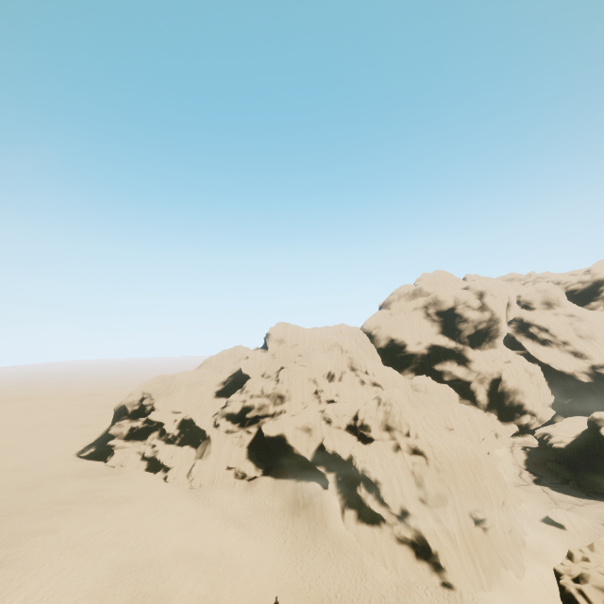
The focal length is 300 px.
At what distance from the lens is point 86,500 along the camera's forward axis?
127 ft

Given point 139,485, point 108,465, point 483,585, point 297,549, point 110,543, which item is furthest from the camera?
point 108,465

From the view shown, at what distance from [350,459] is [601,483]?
129 feet

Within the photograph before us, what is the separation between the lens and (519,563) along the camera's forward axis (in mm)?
28500

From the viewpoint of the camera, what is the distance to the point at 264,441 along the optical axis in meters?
51.8

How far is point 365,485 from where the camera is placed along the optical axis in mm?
35688

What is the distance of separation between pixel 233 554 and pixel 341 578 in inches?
405

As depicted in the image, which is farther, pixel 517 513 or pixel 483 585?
pixel 517 513

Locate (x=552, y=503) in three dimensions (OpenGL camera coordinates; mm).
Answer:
(35884, -28856, -43250)

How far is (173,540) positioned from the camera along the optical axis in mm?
29469

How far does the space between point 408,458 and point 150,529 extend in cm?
2911

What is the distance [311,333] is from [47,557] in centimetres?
5645

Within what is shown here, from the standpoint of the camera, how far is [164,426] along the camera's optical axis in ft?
197

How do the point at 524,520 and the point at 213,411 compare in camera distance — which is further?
the point at 213,411

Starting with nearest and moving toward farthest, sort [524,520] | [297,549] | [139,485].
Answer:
[297,549], [524,520], [139,485]

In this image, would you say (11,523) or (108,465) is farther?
(108,465)

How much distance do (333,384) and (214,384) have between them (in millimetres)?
28622

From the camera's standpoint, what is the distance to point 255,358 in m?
68.8

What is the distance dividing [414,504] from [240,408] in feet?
110

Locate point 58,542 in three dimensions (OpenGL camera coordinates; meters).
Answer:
(-21.78, -21.52, -27.06)

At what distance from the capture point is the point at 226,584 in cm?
2478

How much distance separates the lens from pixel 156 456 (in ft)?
182

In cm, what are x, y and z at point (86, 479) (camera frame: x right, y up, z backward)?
(-3593, -2964, -5031)
